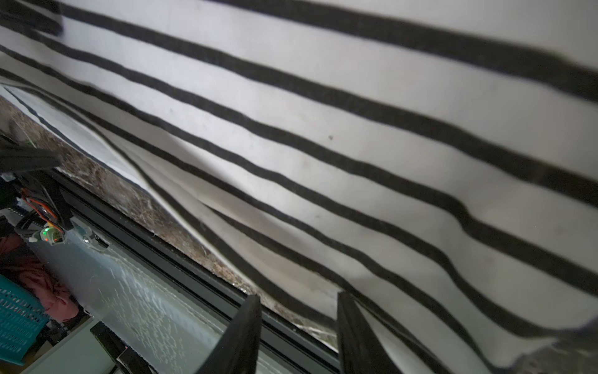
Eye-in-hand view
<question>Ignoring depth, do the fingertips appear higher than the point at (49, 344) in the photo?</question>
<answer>Yes</answer>
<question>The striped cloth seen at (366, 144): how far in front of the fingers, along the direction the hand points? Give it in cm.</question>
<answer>Approximately 0.6 centimeters</answer>
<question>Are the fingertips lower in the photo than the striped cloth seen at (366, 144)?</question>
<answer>Yes</answer>
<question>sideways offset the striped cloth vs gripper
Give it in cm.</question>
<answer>2.2 centimeters right</answer>
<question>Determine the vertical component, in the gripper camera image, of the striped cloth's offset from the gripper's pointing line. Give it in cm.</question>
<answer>6.8 centimeters up</answer>
